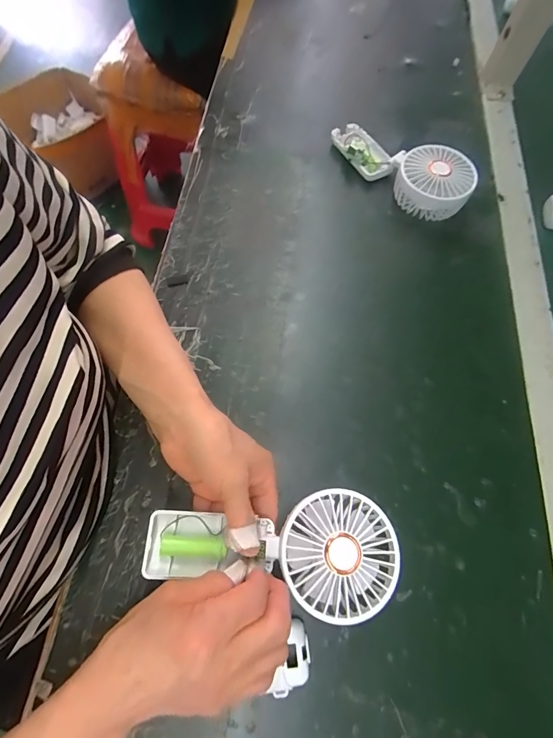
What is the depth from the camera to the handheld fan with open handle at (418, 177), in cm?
43.9
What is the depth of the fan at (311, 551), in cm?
26.2
